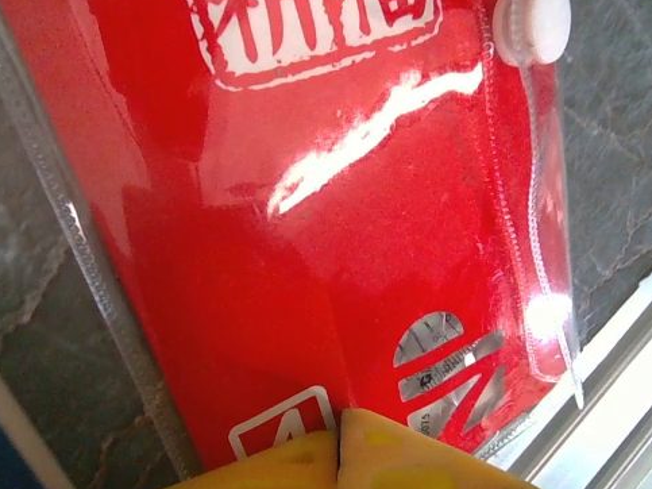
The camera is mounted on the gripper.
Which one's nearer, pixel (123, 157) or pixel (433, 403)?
pixel (123, 157)
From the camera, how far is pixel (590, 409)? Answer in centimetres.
~13.4 cm
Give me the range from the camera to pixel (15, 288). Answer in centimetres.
~6.9 cm
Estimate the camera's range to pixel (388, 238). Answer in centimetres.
~8.7 cm
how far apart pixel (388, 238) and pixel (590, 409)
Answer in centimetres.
~8.5 cm
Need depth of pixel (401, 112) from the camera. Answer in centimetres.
~8.0 cm
